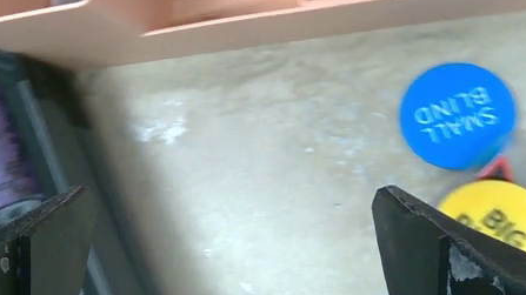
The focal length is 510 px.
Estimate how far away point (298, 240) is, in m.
0.261
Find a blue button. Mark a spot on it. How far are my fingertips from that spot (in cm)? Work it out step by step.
Where the fingertips would meet: at (233, 197), depth ≈ 15.0 cm
Blue button: at (455, 109), depth ≈ 23.6 cm
Ahead = object depth - fingertip depth = 23.6 - 15.0 = 8.6 cm
Right of the fingertips ≈ 10.2 cm
Down from the fingertips ≈ -3.2 cm
Total distance = √(ahead² + right² + down²) = √(8.6² + 10.2² + (-3.2)²) = 13.7 cm
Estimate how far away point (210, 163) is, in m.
0.281
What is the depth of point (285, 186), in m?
0.266
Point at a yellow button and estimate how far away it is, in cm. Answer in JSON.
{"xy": [491, 203], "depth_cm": 21.6}
